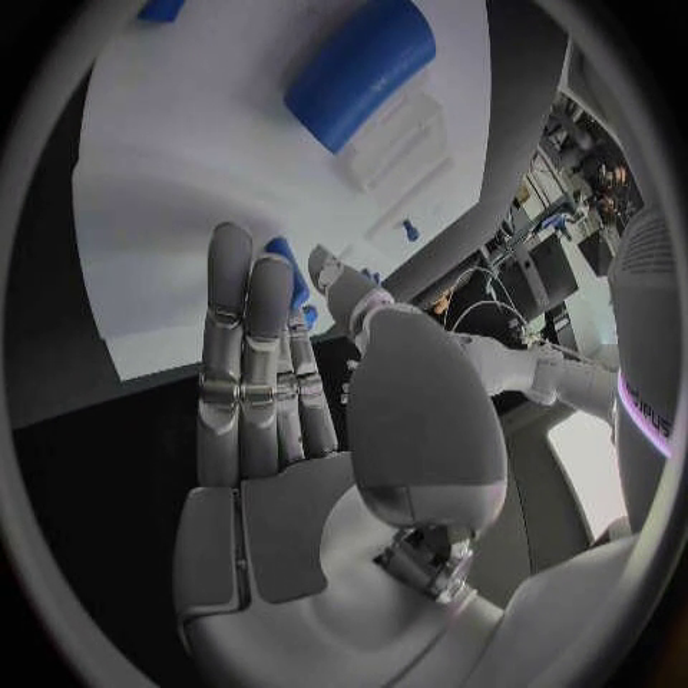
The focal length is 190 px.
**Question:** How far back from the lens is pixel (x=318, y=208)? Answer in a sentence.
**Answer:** The camera is 13.3 cm from pixel (x=318, y=208).

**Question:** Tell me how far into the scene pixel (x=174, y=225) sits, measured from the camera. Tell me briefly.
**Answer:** Depth: 7.7 cm.

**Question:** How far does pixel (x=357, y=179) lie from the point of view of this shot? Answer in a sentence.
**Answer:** I'd say 12.5 cm.

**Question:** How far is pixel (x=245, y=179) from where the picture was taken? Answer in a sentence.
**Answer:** I'd estimate 8.6 cm.

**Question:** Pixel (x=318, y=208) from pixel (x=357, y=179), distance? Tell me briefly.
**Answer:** Best guess: 3.4 cm.

